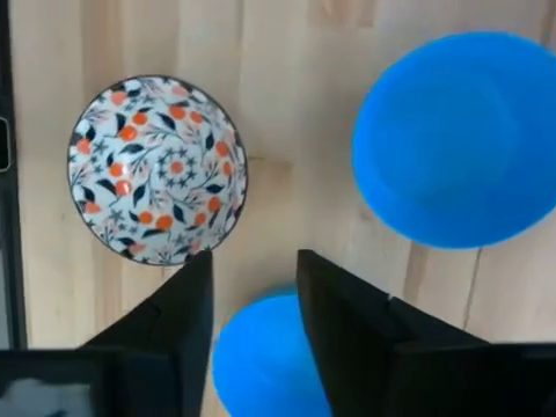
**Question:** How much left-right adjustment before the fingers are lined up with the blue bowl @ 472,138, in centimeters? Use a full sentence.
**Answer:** The sideways correction needed to align the end effector with the blue bowl @ 472,138 is 14.8 cm right.

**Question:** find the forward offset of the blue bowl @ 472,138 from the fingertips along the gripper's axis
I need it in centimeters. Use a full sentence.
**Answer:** Counting only the direction the gripper points, the blue bowl @ 472,138 is ahead of the jaw tips by 15.0 cm.

